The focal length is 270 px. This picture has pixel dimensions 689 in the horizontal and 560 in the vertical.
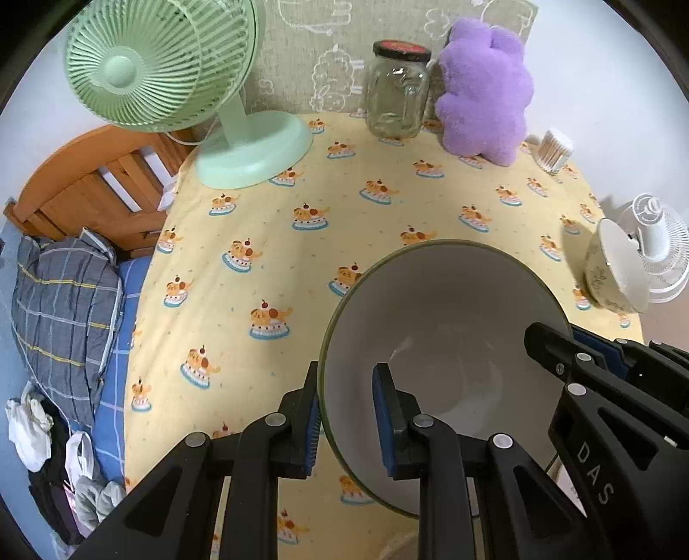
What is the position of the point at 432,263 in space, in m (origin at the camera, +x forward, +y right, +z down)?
(0.123, 0.041, -0.018)

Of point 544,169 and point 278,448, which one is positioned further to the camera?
point 544,169

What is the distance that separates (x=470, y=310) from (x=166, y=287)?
28.2 cm

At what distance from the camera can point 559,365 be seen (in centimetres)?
8.9

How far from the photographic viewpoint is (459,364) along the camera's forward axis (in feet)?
0.468

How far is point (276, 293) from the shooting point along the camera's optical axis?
23.6 centimetres

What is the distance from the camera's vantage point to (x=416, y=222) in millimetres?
265

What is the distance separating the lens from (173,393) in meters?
0.199

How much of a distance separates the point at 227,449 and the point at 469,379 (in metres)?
0.132

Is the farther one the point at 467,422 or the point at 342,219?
the point at 342,219

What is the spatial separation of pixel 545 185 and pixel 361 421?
43.0 cm

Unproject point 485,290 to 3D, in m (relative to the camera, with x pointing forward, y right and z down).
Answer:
(0.128, 0.074, -0.006)

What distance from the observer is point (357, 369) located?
0.115 meters

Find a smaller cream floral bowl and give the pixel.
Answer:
[611,272]

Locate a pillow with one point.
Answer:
(60, 310)

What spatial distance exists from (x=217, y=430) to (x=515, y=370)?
23.1 centimetres

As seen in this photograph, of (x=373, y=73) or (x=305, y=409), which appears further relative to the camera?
(x=373, y=73)

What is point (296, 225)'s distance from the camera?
0.863ft

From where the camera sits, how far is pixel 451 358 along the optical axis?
0.144 m
